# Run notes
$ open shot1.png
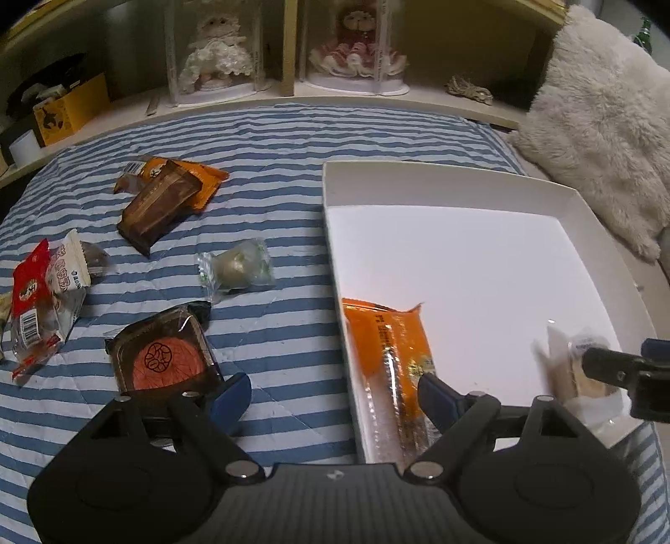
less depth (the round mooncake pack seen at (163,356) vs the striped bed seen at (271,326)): The round mooncake pack.
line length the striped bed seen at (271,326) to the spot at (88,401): 15 centimetres.
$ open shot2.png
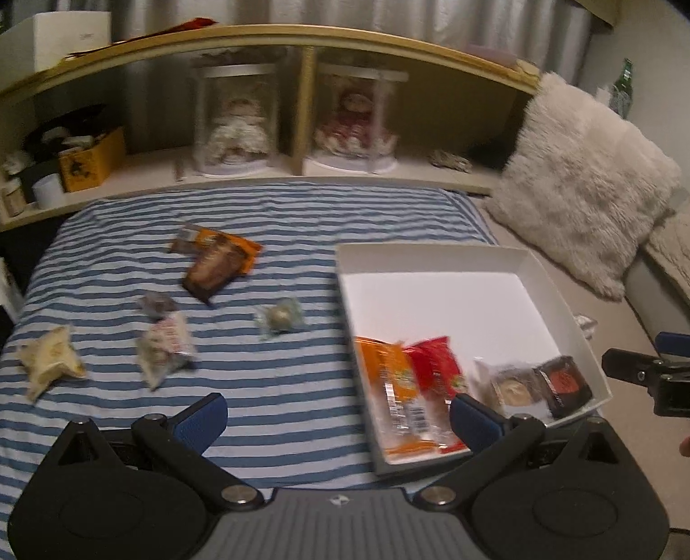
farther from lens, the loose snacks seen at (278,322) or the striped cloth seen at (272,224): The striped cloth.
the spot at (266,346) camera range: 35 centimetres.
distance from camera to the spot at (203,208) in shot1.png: 27 centimetres.
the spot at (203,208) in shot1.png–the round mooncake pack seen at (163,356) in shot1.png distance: 16 centimetres.
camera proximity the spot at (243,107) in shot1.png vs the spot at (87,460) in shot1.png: The spot at (87,460) in shot1.png.
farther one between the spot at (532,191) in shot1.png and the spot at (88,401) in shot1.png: The spot at (532,191) in shot1.png.
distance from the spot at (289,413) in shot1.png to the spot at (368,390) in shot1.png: 5 centimetres.
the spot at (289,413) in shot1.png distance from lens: 19 centimetres.
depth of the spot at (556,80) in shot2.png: 51 centimetres.
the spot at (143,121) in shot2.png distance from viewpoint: 69 centimetres.
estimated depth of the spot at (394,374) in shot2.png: 32 centimetres.
